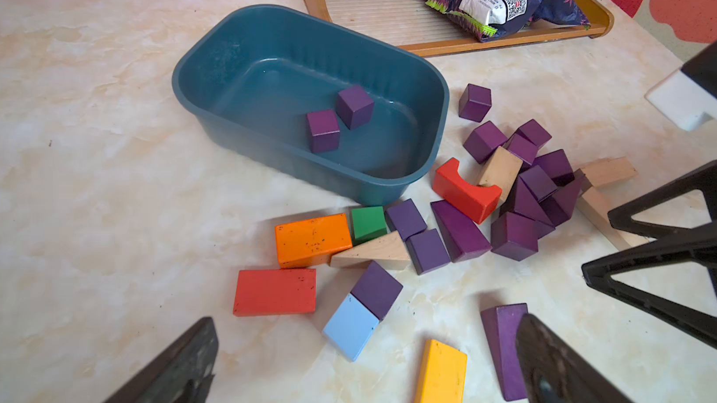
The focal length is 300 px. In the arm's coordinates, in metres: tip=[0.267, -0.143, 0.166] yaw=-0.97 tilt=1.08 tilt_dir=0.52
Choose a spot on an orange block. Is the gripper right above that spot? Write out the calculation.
Orange block: pixel (311, 239)
Where the gripper would land: (333, 357)
Offset right in the picture ≈ -0.024 m
Offset up in the picture ≈ 0.073 m
Picture right, in the arm's axes = (cos(yaw), sin(yaw)) = (cos(-0.97), sin(-0.97)) = (0.565, -0.825)
Picture up, in the arm's axes = (-sin(yaw), cos(yaw)) = (0.825, 0.565)
Move = offset right × picture right + offset up × picture up = -0.024 × (0.565, -0.825) + 0.073 × (0.825, 0.565) = (0.047, 0.061) m
New position = tip + move = (0.267, -0.143) + (0.047, 0.061) = (0.314, -0.082) m
Distance to move = √(0.047² + 0.061²) = 0.077 m
Lined up (within 0.02 m)? 0.077 ≥ 0.02, so no
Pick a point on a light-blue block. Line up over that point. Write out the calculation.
Light-blue block: pixel (352, 325)
Where the gripper would land: (333, 357)
Offset right in the picture ≈ 0.011 m
Offset up in the picture ≈ 0.016 m
Picture right, in the arm's axes = (cos(yaw), sin(yaw)) = (cos(-0.97), sin(-0.97)) = (0.565, -0.825)
Picture up, in the arm's axes = (-sin(yaw), cos(yaw)) = (0.825, 0.565)
Move = offset right × picture right + offset up × picture up = 0.011 × (0.565, -0.825) + 0.016 × (0.825, 0.565) = (0.019, 0.000) m
New position = tip + move = (0.267, -0.143) + (0.019, 0.000) = (0.286, -0.143) m
Distance to move = √(0.019² + 0.000²) = 0.019 m
Lined up before moving (within 0.02 m)? 0.019 < 0.02, so yes
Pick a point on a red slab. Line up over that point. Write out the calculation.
Red slab: pixel (273, 292)
Where the gripper would land: (333, 357)
Offset right in the picture ≈ -0.049 m
Offset up in the picture ≈ 0.038 m
Picture right, in the arm's axes = (cos(yaw), sin(yaw)) = (cos(-0.97), sin(-0.97)) = (0.565, -0.825)
Picture up, in the arm's axes = (-sin(yaw), cos(yaw)) = (0.825, 0.565)
Move = offset right × picture right + offset up × picture up = -0.049 × (0.565, -0.825) + 0.038 × (0.825, 0.565) = (0.004, 0.062) m
New position = tip + move = (0.267, -0.143) + (0.004, 0.062) = (0.271, -0.081) m
Distance to move = √(0.004² + 0.062²) = 0.062 m
Lined up before moving (within 0.02 m)? 0.062 ≥ 0.02, so no
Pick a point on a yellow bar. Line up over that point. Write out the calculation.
Yellow bar: pixel (445, 391)
Where the gripper would land: (333, 357)
Offset right in the picture ≈ 0.080 m
Offset up in the picture ≈ -0.020 m
Picture right, in the arm's axes = (cos(yaw), sin(yaw)) = (cos(-0.97), sin(-0.97)) = (0.565, -0.825)
Picture up, in the arm's axes = (-sin(yaw), cos(yaw)) = (0.825, 0.565)
Move = offset right × picture right + offset up × picture up = 0.080 × (0.565, -0.825) + (-0.020) × (0.825, 0.565) = (0.029, -0.077) m
New position = tip + move = (0.267, -0.143) + (0.029, -0.077) = (0.296, -0.220) m
Distance to move = √(0.029² + (-0.077)²) = 0.082 m
Lined up before moving (within 0.02 m)? 0.082 ≥ 0.02, so no
